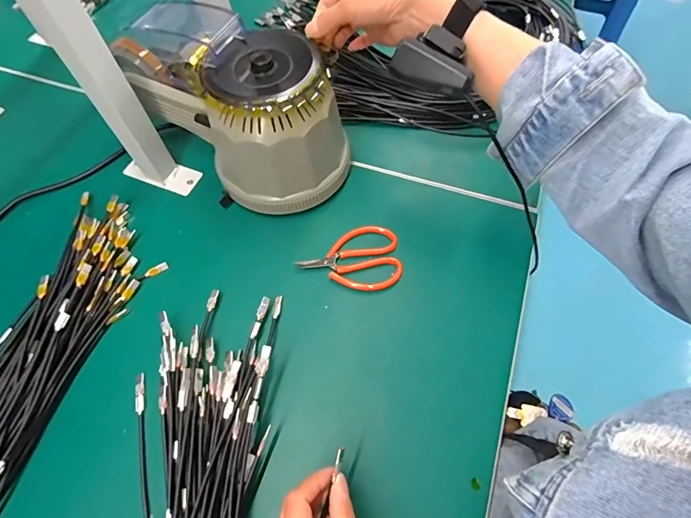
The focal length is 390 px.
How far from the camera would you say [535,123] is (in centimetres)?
31.9

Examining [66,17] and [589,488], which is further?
[66,17]

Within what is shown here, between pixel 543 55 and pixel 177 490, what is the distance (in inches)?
18.03

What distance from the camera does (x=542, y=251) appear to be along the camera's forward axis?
65.8 cm

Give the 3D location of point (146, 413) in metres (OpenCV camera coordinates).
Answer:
(-0.188, 0.146, 0.366)

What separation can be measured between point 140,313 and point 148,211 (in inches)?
5.25

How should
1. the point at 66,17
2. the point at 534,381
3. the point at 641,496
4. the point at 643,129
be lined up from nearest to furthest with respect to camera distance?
the point at 641,496, the point at 643,129, the point at 66,17, the point at 534,381

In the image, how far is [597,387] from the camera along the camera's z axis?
637 millimetres

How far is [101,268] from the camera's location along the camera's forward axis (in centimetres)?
41.3

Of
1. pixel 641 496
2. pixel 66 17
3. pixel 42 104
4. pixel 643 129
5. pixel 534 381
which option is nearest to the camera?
pixel 641 496

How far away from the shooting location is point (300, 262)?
0.43 m

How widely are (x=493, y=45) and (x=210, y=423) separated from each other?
403 mm

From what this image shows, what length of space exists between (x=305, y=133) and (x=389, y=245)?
0.15 m

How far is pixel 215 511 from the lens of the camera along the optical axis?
0.31 metres

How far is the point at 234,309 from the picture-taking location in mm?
410

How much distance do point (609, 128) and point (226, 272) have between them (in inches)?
14.84

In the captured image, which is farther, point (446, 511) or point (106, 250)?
point (106, 250)

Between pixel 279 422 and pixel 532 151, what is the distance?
0.33m

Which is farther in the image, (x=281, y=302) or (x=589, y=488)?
(x=281, y=302)

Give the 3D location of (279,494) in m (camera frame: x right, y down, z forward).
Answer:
(-0.057, 0.200, 0.331)

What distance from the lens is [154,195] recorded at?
0.49 meters

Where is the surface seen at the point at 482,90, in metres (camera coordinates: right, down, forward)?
(0.124, -0.152, 0.350)

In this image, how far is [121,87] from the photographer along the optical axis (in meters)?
0.39
